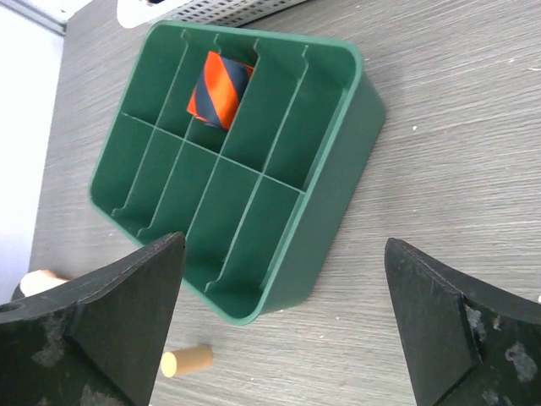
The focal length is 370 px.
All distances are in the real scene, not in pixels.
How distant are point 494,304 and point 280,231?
288mm

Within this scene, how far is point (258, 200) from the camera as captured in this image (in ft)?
1.08

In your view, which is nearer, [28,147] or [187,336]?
[187,336]

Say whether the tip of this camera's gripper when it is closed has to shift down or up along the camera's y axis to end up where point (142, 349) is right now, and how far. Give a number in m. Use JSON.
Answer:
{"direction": "down", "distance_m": 0.027}

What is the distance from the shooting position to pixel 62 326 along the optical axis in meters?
0.07

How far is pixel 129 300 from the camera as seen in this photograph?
0.340 ft

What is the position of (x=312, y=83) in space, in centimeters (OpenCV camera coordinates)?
(3.7, -10.6, 32.1)

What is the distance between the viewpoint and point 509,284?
251 mm

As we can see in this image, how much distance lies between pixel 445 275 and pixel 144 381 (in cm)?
9.5

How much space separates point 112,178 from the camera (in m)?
0.47

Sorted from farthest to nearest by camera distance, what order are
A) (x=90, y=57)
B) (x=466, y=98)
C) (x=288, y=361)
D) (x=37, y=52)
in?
(x=37, y=52) > (x=90, y=57) > (x=288, y=361) > (x=466, y=98)

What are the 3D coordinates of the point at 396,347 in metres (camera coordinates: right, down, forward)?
(0.102, 0.117, 0.291)

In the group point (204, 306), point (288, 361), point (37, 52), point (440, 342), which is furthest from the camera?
point (37, 52)

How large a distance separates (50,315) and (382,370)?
0.935 ft

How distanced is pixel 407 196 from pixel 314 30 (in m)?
0.21

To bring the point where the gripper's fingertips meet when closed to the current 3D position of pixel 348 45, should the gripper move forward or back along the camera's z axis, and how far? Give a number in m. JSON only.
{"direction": "forward", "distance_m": 0.115}

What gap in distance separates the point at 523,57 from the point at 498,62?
0.68 inches

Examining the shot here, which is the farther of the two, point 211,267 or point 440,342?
point 211,267

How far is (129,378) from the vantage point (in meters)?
0.10

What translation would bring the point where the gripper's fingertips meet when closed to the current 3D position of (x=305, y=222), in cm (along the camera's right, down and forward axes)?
(2.3, -0.3, 13.2)

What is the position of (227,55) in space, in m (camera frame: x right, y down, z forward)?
(-0.046, -0.163, 0.405)

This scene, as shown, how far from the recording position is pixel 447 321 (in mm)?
89

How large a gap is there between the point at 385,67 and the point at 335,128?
12.1cm

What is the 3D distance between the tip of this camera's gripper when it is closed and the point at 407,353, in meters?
0.06

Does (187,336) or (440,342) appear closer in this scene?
(440,342)

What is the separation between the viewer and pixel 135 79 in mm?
453

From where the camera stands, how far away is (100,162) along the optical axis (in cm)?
46.0
